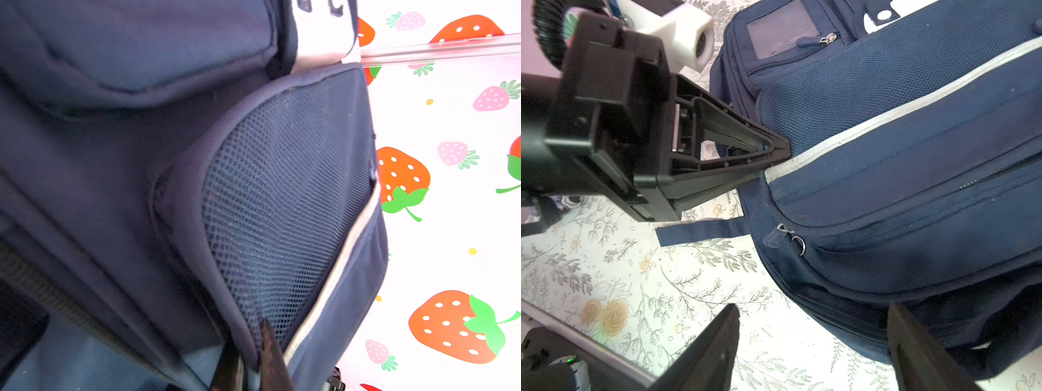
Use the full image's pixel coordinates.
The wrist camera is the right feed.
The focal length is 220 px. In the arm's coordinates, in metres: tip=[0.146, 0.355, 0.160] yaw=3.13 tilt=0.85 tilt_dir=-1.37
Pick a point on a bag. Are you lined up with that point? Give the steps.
Bag: pixel (945, 153)
Spot straight below the gripper: (835, 300)
Error right in the image ~ 0.077 m
Error up in the image ~ 0.081 m
Image right, in the arm's axes = (cos(yaw), sin(yaw)) = (cos(3.13), sin(3.13)) = (-1.000, 0.012)
Image up, in the arm's axes = (-sin(yaw), cos(yaw)) = (-0.012, -1.000)
Move = error right * image right + error up * image up = 0.077 * (-1.000, 0.012) + 0.081 * (-0.012, -1.000) = (-0.078, -0.080) m
New position = tip + move = (0.146, 0.355) + (-0.078, -0.080) = (0.068, 0.275) m
Distance to move = sqrt((-0.078)**2 + (-0.080)**2) = 0.112 m
Lined up (within 0.02 m)? 0.112 >= 0.02, so no
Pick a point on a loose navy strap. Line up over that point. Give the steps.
Loose navy strap: pixel (701, 231)
Spot straight below the gripper: (835, 300)
Error right in the image ~ -0.179 m
Error up in the image ~ 0.069 m
Image right, in the arm's axes = (cos(yaw), sin(yaw)) = (cos(3.13), sin(3.13)) = (-1.000, 0.012)
Image up, in the arm's axes = (-sin(yaw), cos(yaw)) = (-0.012, -1.000)
Move = error right * image right + error up * image up = -0.179 * (-1.000, 0.012) + 0.069 * (-0.012, -1.000) = (0.178, -0.071) m
New position = tip + move = (0.146, 0.355) + (0.178, -0.071) = (0.324, 0.284) m
Distance to move = sqrt(0.178**2 + (-0.071)**2) = 0.192 m
Already lined up (within 0.02 m)? 0.192 >= 0.02, so no
